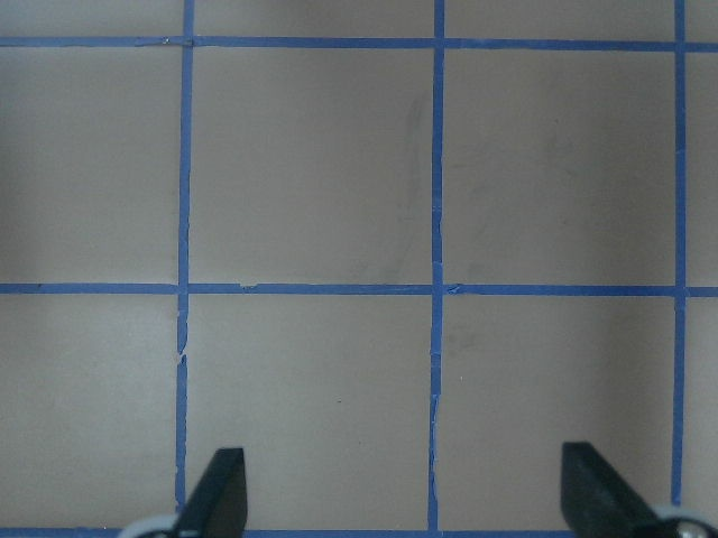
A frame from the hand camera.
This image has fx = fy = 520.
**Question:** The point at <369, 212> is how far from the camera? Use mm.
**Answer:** 501 millimetres

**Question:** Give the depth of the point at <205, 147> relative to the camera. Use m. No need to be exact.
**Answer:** 0.50 metres

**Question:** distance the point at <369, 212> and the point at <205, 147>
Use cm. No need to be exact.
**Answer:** 17 centimetres

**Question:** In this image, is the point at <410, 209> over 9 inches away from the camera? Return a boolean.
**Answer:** true

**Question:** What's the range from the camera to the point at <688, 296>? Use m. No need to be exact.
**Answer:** 0.50 metres

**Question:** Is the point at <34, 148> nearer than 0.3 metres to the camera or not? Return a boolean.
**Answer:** false

